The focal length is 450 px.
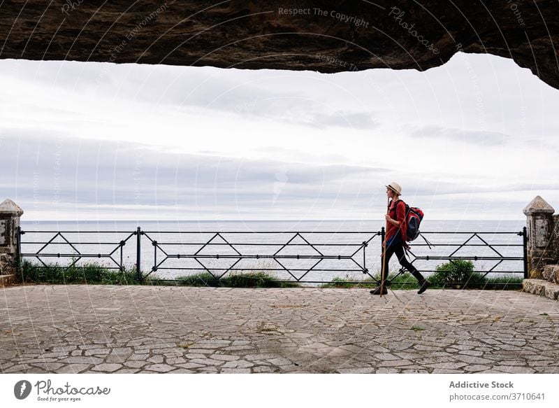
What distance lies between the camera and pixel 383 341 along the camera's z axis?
211 inches

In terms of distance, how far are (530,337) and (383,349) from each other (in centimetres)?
199

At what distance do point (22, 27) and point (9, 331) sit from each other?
3.81 meters

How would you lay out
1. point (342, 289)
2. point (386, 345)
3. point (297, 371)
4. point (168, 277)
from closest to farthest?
point (297, 371)
point (386, 345)
point (342, 289)
point (168, 277)

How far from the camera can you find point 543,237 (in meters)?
9.77

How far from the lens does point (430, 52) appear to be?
539cm

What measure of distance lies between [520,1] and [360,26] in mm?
1584

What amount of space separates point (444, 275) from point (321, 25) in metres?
7.68

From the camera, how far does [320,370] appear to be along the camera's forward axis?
4.24 metres

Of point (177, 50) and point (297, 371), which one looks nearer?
point (297, 371)

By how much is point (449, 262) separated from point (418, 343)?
6411mm

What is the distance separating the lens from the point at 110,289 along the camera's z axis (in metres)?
9.91

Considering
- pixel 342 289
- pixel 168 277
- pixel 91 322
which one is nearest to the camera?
pixel 91 322

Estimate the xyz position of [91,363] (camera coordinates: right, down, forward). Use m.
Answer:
(-1.88, 1.59, 4.47)

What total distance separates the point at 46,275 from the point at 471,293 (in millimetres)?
9876

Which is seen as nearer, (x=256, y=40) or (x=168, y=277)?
(x=256, y=40)

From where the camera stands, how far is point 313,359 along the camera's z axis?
4605 millimetres

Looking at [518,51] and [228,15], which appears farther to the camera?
[518,51]

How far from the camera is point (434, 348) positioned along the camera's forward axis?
501 centimetres

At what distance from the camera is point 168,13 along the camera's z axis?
4.57 m

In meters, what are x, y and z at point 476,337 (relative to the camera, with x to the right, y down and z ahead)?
(2.44, 1.65, 5.53)

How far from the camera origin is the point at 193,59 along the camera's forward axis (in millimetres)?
5766

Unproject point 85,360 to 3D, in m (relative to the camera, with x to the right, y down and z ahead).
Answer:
(-1.98, 1.60, 4.57)
